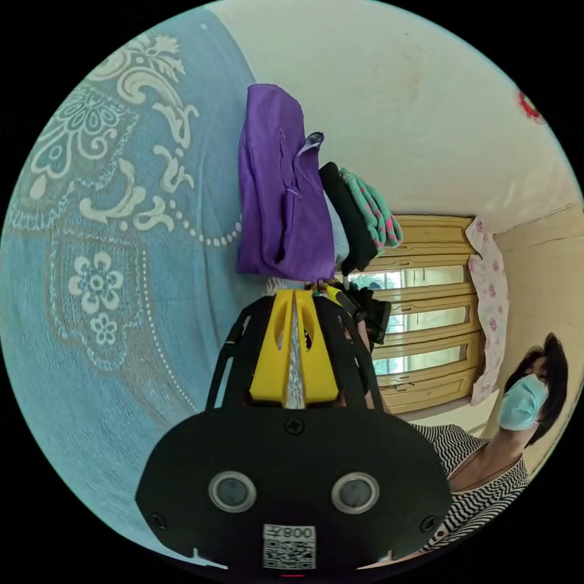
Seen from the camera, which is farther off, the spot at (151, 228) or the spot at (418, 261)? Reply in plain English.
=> The spot at (418, 261), I'd say.
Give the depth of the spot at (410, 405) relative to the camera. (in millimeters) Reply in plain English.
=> Its depth is about 1184 millimeters.
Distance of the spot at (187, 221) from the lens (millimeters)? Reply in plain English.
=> That's 128 millimeters.
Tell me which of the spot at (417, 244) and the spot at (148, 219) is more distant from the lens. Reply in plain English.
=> Looks like the spot at (417, 244).
